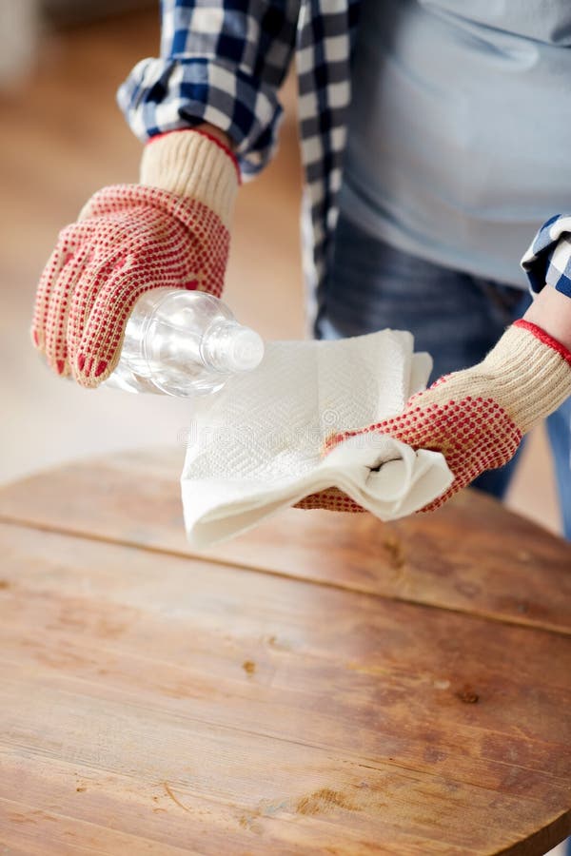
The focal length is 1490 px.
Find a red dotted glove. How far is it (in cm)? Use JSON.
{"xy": [134, 252], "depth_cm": 108.6}
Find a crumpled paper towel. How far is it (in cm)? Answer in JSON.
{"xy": [295, 428], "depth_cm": 110.8}
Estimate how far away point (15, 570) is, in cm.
124.6
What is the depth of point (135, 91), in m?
1.247
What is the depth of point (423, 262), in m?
1.378
